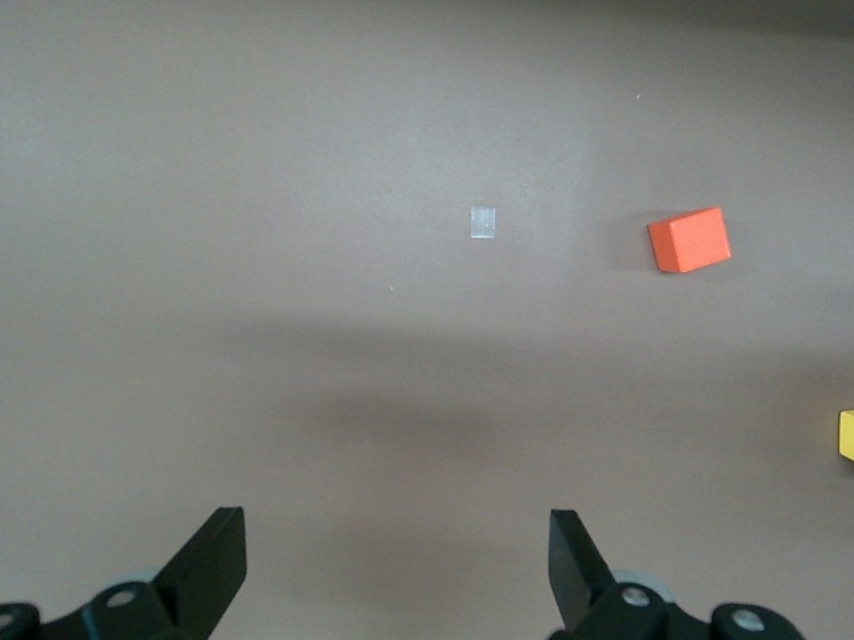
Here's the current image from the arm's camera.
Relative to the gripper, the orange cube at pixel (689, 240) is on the right.
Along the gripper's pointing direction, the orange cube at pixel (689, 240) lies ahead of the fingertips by 0.32 m.
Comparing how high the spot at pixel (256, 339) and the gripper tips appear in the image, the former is higher.
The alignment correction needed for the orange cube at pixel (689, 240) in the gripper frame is 0.25 m to the right and 0.11 m up.
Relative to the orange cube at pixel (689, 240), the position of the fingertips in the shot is lower.
